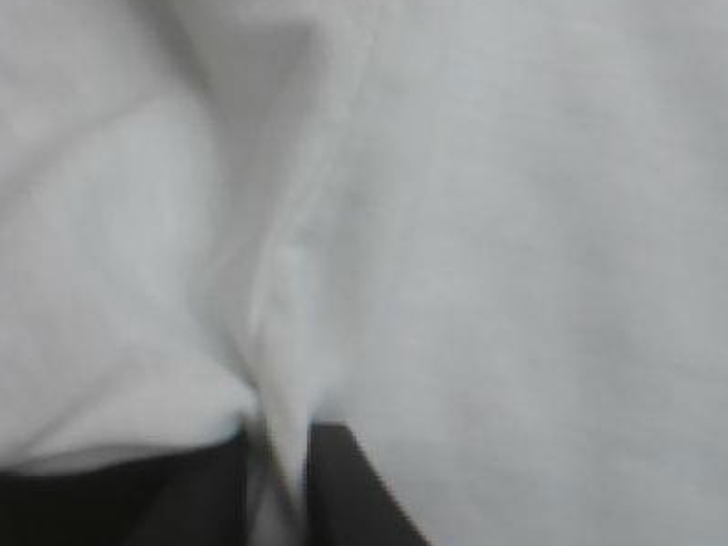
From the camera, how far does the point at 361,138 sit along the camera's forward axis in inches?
4.77

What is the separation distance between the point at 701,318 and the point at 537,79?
0.127 feet

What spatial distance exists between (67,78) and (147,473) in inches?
2.13

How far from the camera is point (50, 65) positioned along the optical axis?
0.395 feet

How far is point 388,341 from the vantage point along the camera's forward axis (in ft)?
0.394

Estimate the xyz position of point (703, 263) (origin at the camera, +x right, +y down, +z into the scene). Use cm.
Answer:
(4.5, -0.1, 12.8)

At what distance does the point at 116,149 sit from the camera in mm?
118

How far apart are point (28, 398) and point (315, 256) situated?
0.041 m

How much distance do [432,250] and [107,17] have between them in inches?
2.16

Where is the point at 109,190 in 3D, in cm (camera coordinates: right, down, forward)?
(-3.4, -1.1, 11.7)

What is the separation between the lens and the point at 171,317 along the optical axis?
11.7 centimetres

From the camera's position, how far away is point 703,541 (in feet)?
0.406

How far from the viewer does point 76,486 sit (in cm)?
11.2

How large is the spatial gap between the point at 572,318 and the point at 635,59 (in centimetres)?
3.7

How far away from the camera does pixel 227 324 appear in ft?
0.383

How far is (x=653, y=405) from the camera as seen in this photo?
0.409ft

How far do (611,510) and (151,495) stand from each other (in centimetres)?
5.9

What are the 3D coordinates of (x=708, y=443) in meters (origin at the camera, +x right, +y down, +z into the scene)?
(0.044, 0.022, 0.125)
